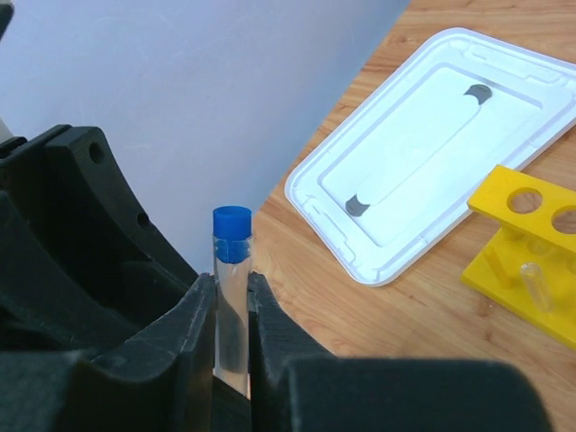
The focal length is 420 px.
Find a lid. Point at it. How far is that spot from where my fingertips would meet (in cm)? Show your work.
Where the fingertips would meet: pixel (233, 286), depth ≈ 14.9 cm
Lid: pixel (425, 166), depth ≈ 46.5 cm
Ahead = object depth - fingertip depth = 46.5 - 14.9 = 31.6 cm
Right of the fingertips ≈ 20.0 cm
Down from the fingertips ≈ -9.2 cm
Total distance = √(ahead² + right² + down²) = √(31.6² + 20.0² + (-9.2)²) = 38.5 cm
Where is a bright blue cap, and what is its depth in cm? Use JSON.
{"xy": [232, 222], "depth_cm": 13.3}
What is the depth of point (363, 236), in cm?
47.0
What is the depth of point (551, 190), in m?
0.290
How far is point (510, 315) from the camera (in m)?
0.351
